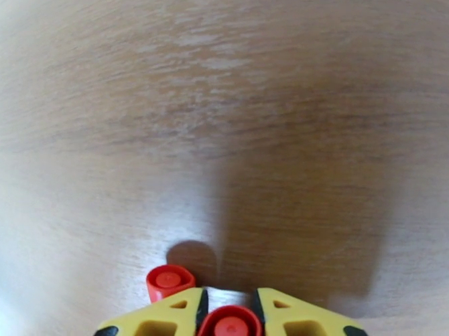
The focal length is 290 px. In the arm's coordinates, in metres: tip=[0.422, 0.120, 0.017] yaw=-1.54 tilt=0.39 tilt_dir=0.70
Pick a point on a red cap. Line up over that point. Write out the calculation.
Red cap: pixel (166, 280)
Going straight down, the gripper lands at: (244, 292)
Gap right in the image ≈ -0.026 m
Gap up in the image ≈ 0.005 m
Image right, in the arm's axes = (cos(yaw), sin(yaw)) = (cos(-1.54), sin(-1.54)) = (0.031, -1.000)
Image up, in the arm's axes = (-sin(yaw), cos(yaw)) = (1.000, 0.031)
Move = gap right × image right + gap up × image up = -0.026 × (0.031, -1.000) + 0.005 × (1.000, 0.031) = (0.004, 0.026) m
Goal = tip + move = (0.422, 0.120) + (0.004, 0.026) = (0.426, 0.146) m
Distance to move = √(0.004² + 0.026²) = 0.026 m
Lined up before moving (within 0.02 m)? 0.026 ≥ 0.02, so no
